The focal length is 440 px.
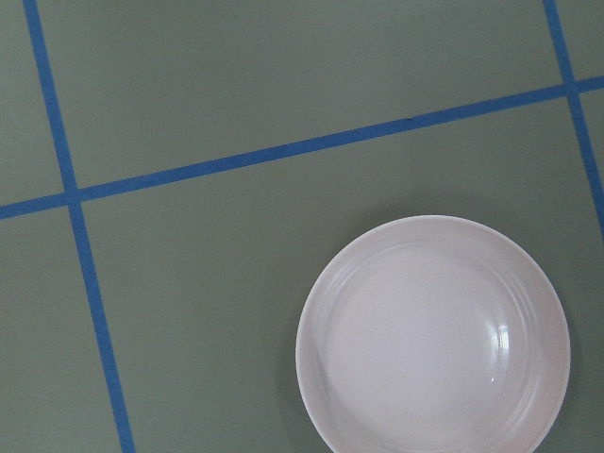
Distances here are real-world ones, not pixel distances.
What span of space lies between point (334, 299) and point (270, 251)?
2.45 inches

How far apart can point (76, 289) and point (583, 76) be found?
0.436m

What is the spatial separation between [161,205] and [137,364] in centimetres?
12.5

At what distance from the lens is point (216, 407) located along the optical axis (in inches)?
13.39

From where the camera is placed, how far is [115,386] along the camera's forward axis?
13.31 inches

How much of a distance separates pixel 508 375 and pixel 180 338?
257 mm

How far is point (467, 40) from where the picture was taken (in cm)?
35.0

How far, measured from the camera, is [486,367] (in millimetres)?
342

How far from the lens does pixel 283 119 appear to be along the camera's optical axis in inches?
13.58

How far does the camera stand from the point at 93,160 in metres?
0.340

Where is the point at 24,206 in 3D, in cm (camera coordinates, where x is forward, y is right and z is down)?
(33.8, -21.5, -1.7)

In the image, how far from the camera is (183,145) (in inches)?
13.47

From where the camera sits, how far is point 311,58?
0.346m

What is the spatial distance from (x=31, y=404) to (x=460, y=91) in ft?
1.362

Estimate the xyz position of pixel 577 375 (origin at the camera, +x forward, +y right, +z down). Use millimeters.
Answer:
(347, 219, 117)

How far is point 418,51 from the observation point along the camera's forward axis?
349 mm

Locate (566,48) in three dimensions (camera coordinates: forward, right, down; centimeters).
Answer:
(35.2, 21.4, -14.5)

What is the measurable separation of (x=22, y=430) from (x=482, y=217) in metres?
0.395
